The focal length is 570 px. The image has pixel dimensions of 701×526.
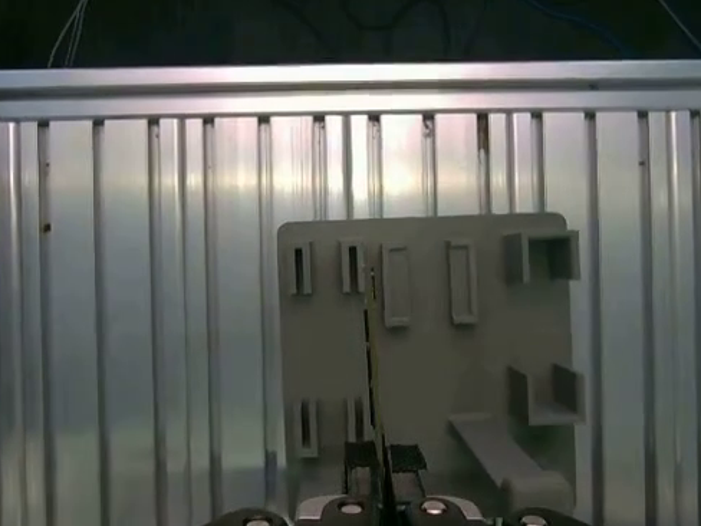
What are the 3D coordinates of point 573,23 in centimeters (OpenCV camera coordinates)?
(48.8, -52.2, 122.8)

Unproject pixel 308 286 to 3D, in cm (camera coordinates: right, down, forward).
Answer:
(-2.8, 1.6, 38.1)

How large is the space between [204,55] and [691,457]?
3.691 ft

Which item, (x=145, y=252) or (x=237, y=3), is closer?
(x=145, y=252)

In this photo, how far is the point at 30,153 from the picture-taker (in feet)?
1.32

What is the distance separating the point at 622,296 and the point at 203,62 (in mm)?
1039

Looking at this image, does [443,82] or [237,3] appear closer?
[443,82]

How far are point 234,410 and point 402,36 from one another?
3.330 ft

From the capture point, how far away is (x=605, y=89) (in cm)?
41.8

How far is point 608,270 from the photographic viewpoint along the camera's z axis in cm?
41.7

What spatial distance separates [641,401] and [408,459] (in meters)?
0.34

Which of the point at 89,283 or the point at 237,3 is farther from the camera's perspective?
the point at 237,3

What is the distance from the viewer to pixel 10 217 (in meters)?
0.40

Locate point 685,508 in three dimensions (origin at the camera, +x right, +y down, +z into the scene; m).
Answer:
(0.246, 0.180, 0.420)

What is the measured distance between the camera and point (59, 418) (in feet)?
1.33

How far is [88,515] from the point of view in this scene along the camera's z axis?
1.333 feet

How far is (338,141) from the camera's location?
0.41 m

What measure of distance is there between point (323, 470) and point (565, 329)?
0.20 metres

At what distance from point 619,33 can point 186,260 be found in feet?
3.93

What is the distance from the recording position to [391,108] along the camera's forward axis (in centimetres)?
41.0

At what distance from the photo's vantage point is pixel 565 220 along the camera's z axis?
1.349 feet
